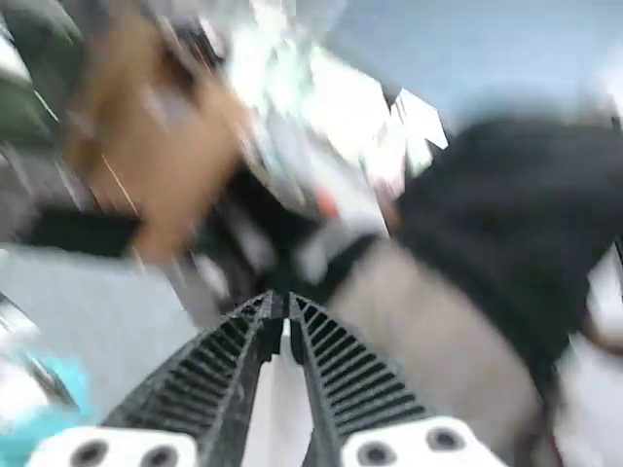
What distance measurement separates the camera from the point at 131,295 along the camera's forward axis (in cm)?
78.9

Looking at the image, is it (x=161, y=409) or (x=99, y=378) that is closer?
(x=161, y=409)

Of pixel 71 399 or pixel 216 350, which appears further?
pixel 71 399

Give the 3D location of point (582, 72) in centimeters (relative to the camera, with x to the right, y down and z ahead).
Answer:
(118.8, -66.2, 190.1)

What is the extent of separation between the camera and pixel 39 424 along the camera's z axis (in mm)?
492

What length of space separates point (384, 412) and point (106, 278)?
79.9 centimetres

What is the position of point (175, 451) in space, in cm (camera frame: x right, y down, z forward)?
(-2.1, 3.7, 7.3)

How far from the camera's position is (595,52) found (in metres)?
1.89

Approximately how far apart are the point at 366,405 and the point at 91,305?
0.72m

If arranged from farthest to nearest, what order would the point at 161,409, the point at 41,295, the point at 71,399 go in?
the point at 41,295
the point at 71,399
the point at 161,409

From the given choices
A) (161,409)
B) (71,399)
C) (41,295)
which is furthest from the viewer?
(41,295)

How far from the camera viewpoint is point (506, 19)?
219.3 cm

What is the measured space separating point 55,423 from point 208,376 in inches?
20.65

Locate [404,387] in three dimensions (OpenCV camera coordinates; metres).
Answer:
(0.020, 0.033, 0.092)

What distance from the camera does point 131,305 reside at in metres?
0.76

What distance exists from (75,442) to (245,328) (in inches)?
1.92

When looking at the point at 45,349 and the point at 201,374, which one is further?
the point at 45,349

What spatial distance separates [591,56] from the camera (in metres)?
1.90

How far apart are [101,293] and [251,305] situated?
0.71 metres

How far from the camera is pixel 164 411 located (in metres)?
0.08

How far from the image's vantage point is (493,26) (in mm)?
2234

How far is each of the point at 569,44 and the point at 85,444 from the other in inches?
94.53

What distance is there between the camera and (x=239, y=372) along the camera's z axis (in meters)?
0.10
